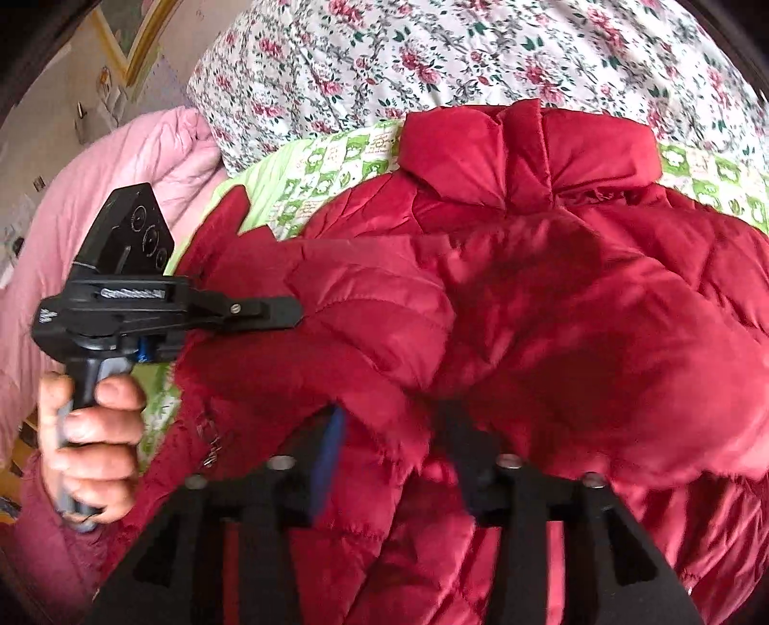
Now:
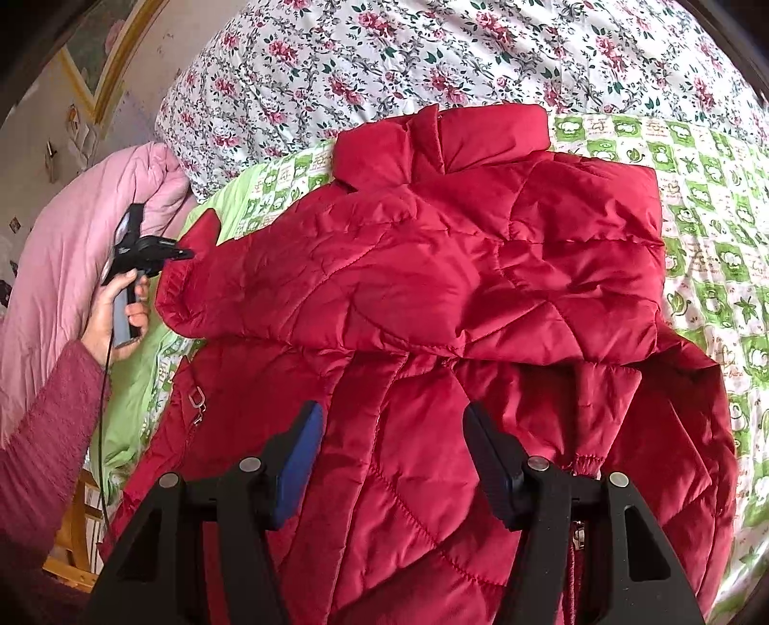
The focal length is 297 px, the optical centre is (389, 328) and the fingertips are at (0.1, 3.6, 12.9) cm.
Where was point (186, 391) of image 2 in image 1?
[196, 418]
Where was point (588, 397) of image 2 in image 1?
[717, 518]
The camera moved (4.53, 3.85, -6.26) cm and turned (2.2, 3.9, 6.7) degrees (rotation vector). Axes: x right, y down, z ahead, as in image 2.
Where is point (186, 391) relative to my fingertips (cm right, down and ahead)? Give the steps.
Match in image 1: (196, 418)
Lens distortion: too large to triangulate
Depth by eye ≈ 25.2 cm
Right of the camera ≈ -21.3 cm
Down from the camera ≈ 6.5 cm
From the fingertips = (right, down, depth) − fingertips = (-21.3, 6.5, 25.2) − (0.1, 3.6, 12.9) = (-21.4, 2.9, 12.3) cm
Between the fingers? no
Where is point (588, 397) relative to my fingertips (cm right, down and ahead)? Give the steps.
Match in image 1: (717, 518)
Lens distortion: too large to triangulate
Depth by eye ≈ 12.0 cm
Right of the camera ≈ 9.8 cm
Down from the camera ≈ 3.4 cm
From the fingertips = (right, down, depth) − fingertips = (9.8, 3.4, 12.0) − (0.1, 3.6, 12.9) = (9.7, -0.2, -0.9) cm
Between the fingers? no
